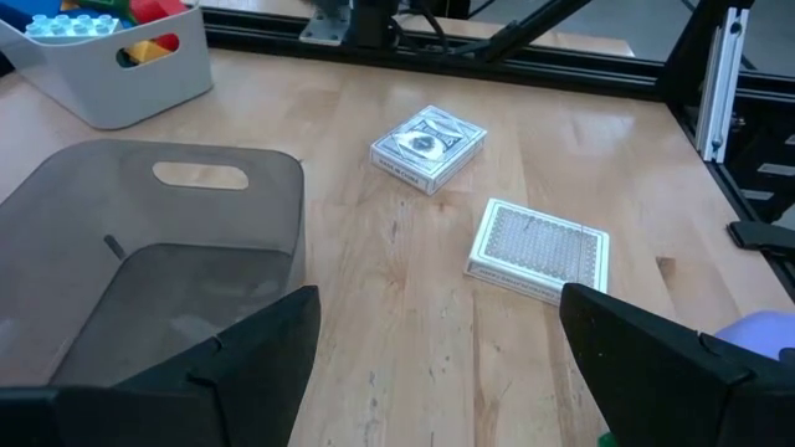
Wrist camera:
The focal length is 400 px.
Along the gripper's pointing direction, the white bin located at (118, 68) lies ahead of the fingertips by 26 centimetres.
Getting the TCP in line with the white bin located at (118, 68) takes 25 centimetres to the left and 7 centimetres up.
Compared with the fingertips, the grey tub located at (148, 260) sits off to the side by 18 centimetres to the left.
The distance between the lens and the grey tub located at (148, 260) is 27 centimetres.
